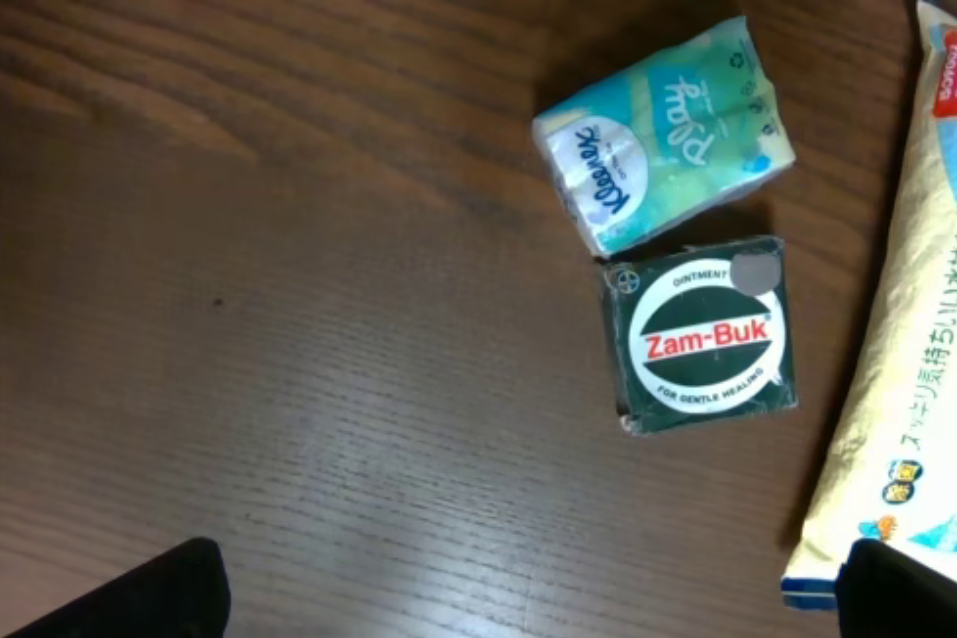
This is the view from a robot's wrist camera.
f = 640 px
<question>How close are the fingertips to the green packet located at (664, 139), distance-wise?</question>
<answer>Distance is 155 mm.</answer>
